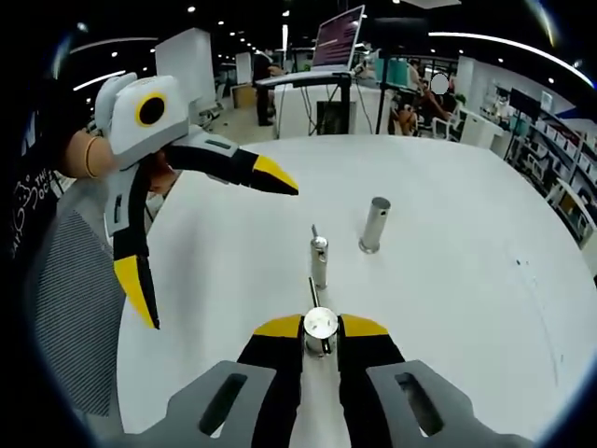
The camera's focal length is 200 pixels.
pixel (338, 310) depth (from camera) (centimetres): 17
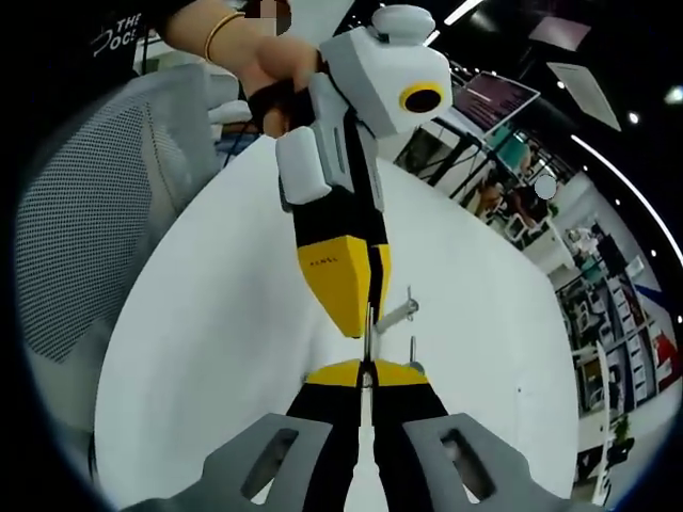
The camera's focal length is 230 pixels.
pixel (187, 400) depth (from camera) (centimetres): 12
